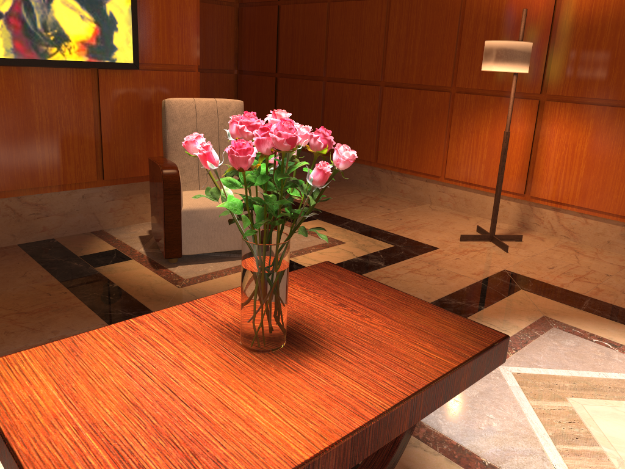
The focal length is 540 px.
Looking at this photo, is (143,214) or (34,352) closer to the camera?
(34,352)

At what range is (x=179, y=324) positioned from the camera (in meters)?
1.47

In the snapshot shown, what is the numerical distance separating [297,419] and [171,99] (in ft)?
9.29

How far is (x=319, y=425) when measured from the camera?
42.9 inches

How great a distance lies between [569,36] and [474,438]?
10.5ft

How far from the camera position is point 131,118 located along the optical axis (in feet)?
12.5

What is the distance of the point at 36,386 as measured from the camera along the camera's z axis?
1.17 m

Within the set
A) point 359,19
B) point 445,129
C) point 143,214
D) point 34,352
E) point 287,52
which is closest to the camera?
point 34,352

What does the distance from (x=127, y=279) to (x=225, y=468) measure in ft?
7.51

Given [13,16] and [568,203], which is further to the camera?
[568,203]

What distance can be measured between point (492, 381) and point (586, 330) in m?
0.82

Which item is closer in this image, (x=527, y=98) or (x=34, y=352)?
(x=34, y=352)

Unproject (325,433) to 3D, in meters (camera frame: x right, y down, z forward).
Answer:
(0.03, 0.44, 1.07)

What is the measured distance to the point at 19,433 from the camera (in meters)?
1.02

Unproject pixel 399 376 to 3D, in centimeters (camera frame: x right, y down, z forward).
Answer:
(21, 39, 128)

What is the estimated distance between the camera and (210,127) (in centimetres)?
362

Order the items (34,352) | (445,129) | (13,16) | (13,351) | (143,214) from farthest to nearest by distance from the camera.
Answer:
(445,129) → (143,214) → (13,16) → (13,351) → (34,352)

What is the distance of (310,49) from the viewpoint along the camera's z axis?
5.91m

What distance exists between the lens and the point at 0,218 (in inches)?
134

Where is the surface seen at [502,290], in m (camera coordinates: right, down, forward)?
(1.12, 0.46, 3.18)

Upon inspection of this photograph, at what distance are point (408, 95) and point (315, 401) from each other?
428cm

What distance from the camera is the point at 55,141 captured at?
3.50 meters

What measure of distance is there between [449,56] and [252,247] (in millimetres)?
3943
